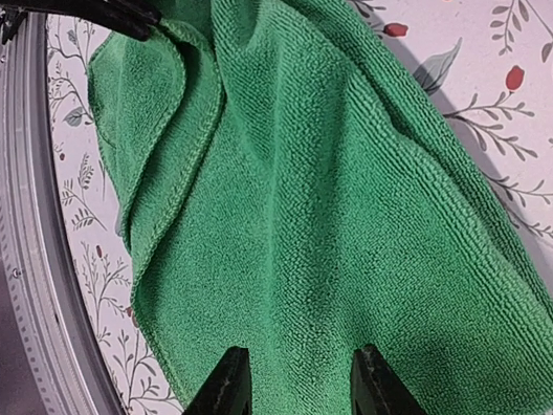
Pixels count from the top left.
[request] How far away from the fingertips is the green towel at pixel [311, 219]?
[reply] roughly 44 mm
